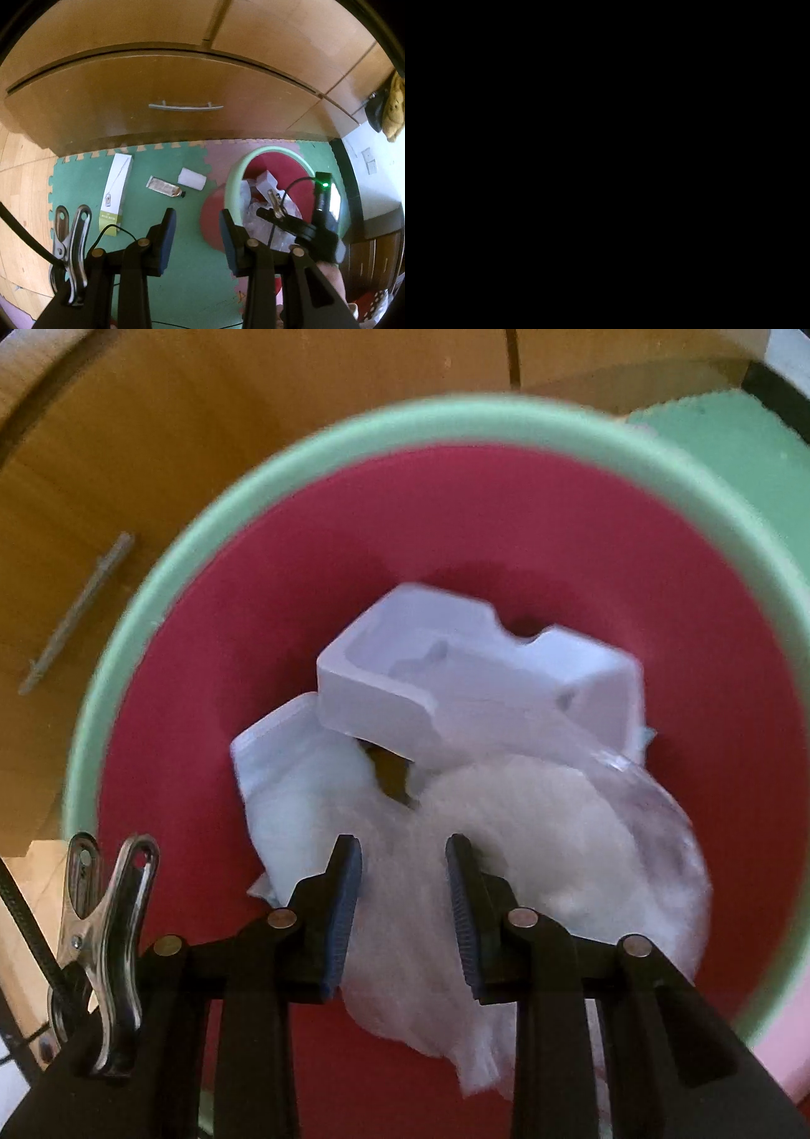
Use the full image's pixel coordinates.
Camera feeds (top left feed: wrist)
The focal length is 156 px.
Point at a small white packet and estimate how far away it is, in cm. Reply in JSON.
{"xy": [191, 179], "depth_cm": 46.8}
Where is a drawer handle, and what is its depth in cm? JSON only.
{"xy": [186, 108], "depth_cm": 28.7}
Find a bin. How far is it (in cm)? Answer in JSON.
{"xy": [235, 175], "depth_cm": 22.5}
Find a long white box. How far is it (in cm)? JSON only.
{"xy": [116, 192], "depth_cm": 37.0}
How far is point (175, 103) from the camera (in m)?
0.285
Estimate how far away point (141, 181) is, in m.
0.441
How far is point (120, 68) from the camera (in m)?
0.176
